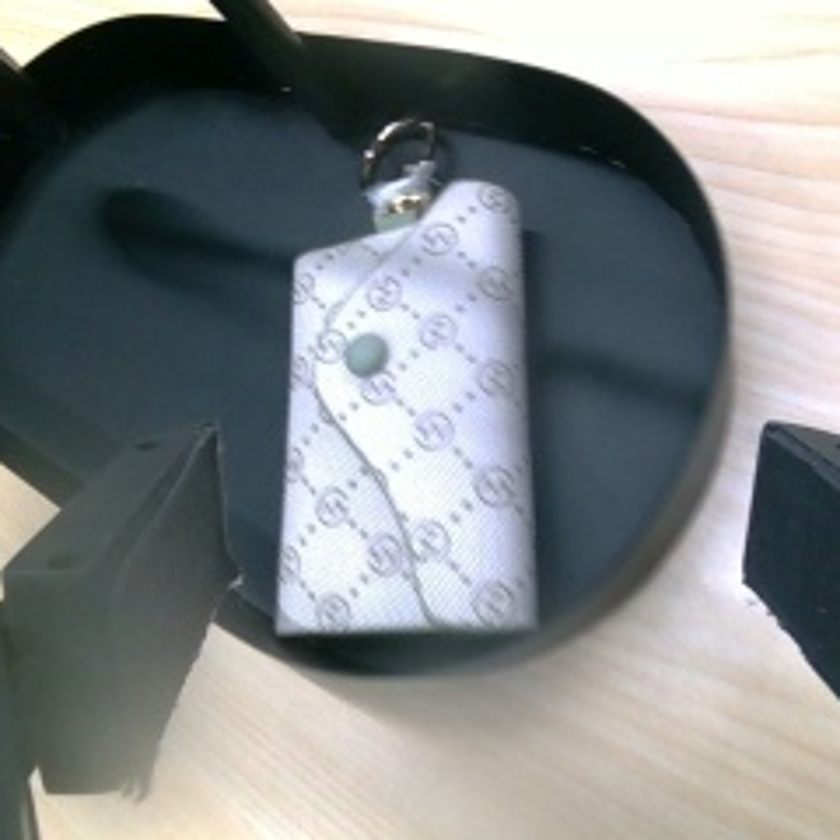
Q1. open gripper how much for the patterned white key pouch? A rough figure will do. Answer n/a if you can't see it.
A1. About 2 inches.

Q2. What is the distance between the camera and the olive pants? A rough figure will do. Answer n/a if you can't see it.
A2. n/a

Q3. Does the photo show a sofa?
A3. no

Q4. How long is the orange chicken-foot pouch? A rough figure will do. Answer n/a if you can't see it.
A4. n/a

